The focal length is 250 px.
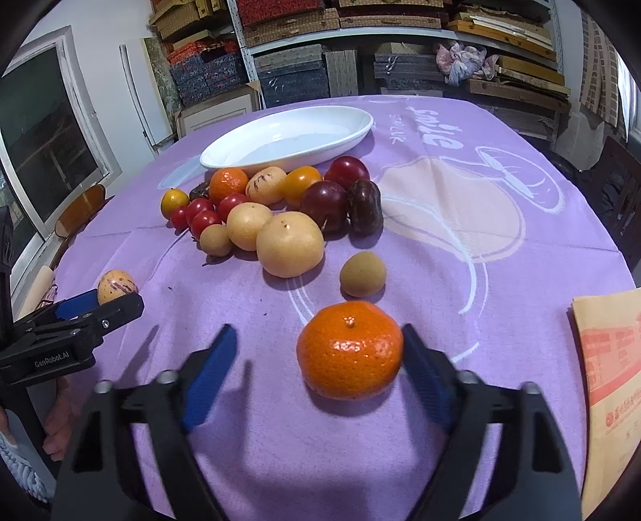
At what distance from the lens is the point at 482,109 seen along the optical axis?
1.438 ft

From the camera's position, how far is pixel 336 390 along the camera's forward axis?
8.8 centimetres

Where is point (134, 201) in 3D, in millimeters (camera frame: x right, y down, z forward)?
(-357, -122, 375)

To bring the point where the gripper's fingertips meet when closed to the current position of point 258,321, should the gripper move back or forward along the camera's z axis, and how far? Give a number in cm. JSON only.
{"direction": "forward", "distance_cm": 2.4}

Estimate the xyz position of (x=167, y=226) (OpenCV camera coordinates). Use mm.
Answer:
(-185, -47, 263)

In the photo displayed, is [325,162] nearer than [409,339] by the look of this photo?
No

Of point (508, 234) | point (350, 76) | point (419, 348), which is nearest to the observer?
point (419, 348)

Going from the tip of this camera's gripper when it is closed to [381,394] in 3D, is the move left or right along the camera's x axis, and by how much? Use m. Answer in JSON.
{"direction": "right", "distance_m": 0.032}

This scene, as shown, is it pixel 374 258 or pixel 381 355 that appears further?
pixel 374 258

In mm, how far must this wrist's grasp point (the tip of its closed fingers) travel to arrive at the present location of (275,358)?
31

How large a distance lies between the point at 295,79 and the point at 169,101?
903mm

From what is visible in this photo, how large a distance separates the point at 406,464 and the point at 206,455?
0.105 meters

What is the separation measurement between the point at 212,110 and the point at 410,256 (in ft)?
5.127

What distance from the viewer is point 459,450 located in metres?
0.040

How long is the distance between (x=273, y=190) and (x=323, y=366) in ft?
0.561

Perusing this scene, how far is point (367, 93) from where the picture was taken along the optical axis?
1169 millimetres

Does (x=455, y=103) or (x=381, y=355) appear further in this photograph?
(x=455, y=103)

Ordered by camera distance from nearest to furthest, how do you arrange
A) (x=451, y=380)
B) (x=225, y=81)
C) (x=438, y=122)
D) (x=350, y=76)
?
(x=451, y=380), (x=438, y=122), (x=350, y=76), (x=225, y=81)

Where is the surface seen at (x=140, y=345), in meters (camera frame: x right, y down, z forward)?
(-0.141, 0.065, 0.152)

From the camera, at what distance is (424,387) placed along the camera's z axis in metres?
0.076

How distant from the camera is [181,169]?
41.6 centimetres

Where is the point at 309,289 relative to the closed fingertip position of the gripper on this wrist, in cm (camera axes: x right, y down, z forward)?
(-0.6, -2.0, 3.5)

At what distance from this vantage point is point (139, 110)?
1.005 metres

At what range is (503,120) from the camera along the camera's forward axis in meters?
0.866

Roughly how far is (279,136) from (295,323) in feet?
1.132

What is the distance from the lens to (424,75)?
0.922 m

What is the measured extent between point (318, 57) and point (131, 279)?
1412mm
